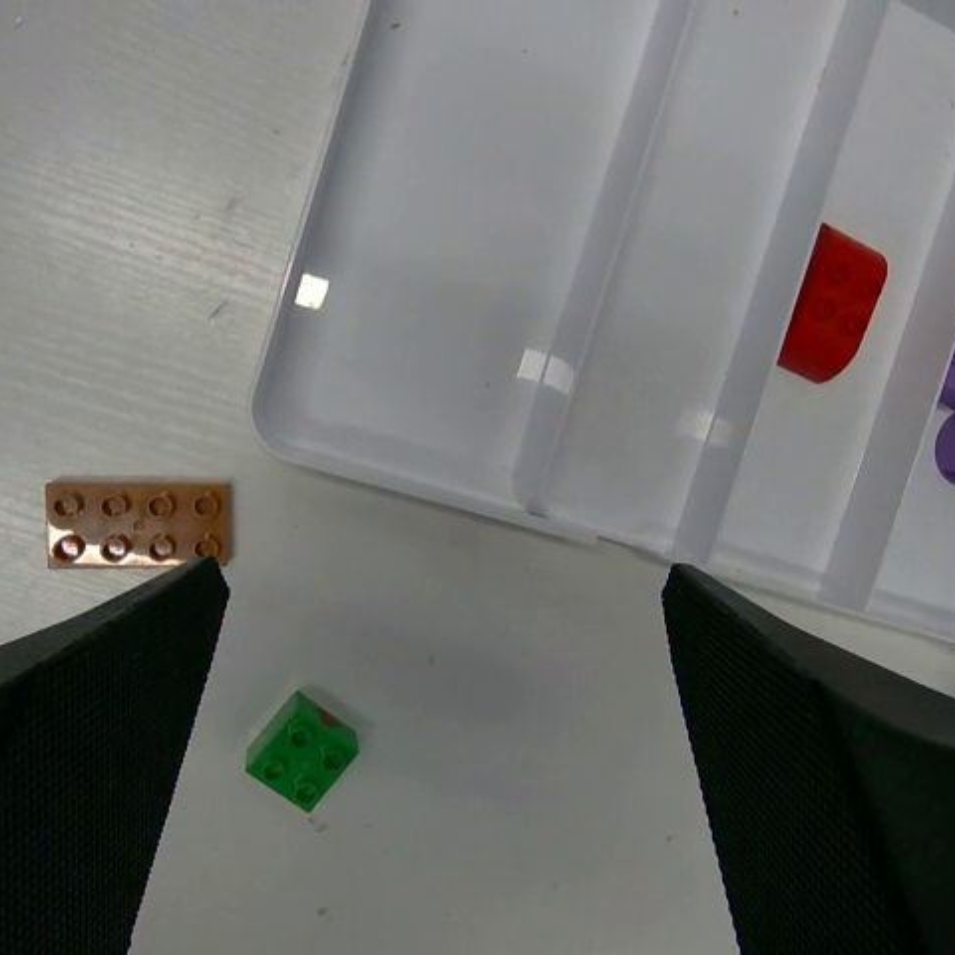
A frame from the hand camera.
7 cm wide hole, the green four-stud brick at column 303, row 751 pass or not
yep

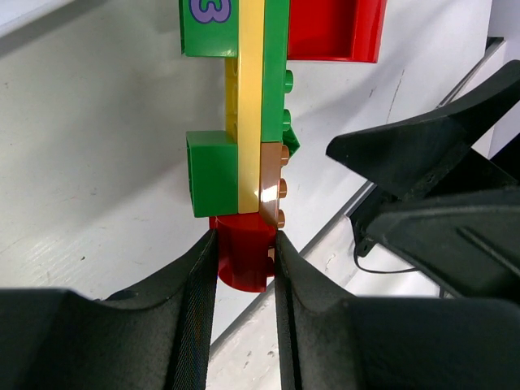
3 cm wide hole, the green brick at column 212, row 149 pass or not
yep

